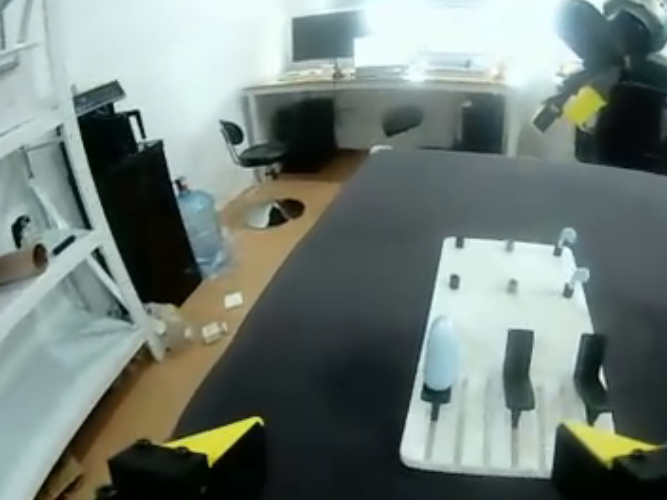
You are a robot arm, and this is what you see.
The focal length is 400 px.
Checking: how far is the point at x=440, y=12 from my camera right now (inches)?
About 82.7in.
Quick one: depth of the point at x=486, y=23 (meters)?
About 2.023m.
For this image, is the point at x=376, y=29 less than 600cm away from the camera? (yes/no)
Yes.
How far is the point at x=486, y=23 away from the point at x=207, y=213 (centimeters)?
About 191.3cm.
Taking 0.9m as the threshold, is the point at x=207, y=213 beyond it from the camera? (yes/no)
Yes.
